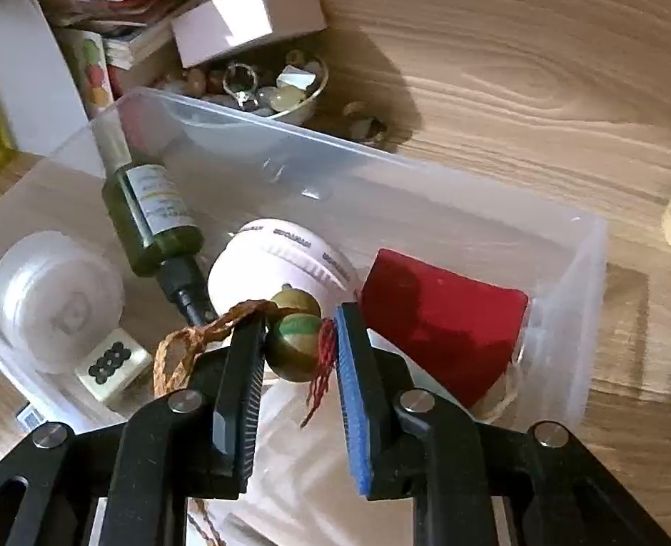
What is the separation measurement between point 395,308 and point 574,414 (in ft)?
0.324

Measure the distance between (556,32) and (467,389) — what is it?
21.1 centimetres

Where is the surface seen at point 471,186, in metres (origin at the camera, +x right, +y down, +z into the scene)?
(0.056, -0.034, 0.172)

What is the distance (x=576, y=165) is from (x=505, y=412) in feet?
0.657

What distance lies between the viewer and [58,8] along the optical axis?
0.192 meters

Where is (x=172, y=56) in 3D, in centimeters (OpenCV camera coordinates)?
(-10.4, -13.8, 24.4)

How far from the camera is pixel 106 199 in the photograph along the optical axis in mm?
207

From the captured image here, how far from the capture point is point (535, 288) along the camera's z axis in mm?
199

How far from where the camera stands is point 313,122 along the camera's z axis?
0.286 metres

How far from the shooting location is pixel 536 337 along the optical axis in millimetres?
189

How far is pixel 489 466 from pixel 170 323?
0.595ft

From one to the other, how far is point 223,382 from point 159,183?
155 mm

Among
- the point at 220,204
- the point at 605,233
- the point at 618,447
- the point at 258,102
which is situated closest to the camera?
the point at 605,233

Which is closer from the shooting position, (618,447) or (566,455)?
(566,455)

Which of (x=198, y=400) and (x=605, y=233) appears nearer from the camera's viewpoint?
(x=198, y=400)

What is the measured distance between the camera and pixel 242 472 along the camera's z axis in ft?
0.229

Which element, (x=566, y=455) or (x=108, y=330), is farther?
(x=108, y=330)

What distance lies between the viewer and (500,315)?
19.4 centimetres

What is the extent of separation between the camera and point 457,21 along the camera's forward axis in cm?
23.6

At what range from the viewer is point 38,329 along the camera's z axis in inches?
6.24

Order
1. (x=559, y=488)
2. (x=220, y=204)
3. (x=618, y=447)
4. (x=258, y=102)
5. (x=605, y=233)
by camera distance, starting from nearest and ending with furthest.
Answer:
(x=559, y=488)
(x=605, y=233)
(x=618, y=447)
(x=258, y=102)
(x=220, y=204)

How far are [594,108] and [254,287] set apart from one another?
0.244 m

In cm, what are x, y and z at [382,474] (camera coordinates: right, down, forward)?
(0.9, 3.6, 7.2)
